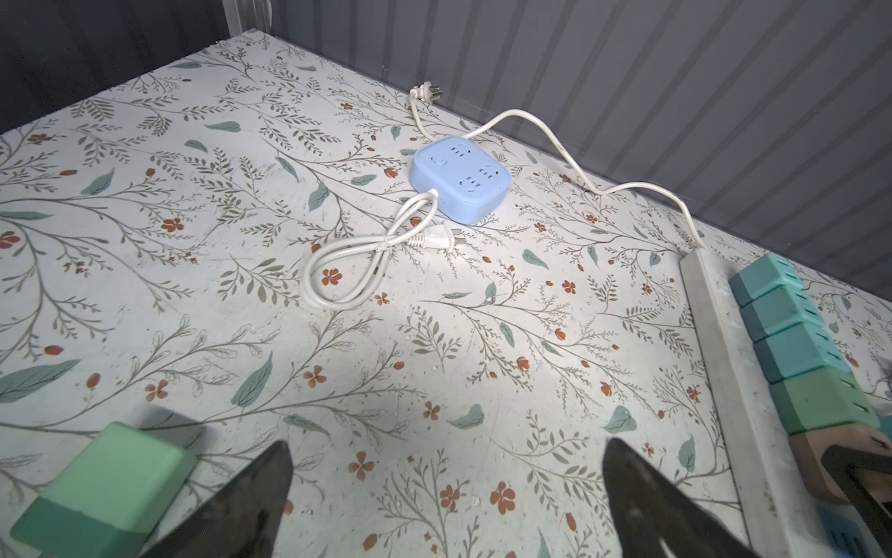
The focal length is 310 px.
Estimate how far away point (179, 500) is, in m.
0.163
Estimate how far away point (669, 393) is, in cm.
28.7
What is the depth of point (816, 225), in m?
0.498
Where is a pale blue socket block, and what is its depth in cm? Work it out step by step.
Position in the image: (782, 308)
Edges: (776, 288), (784, 328)
Span in the image = sqrt((784 - 776)^2 + (328 - 288)^2) = 41 px
Actual span ≈ 3.6 cm
Distance = focal length * actual span / span in the image = 310 * 3.6 / 41 = 27.2 cm
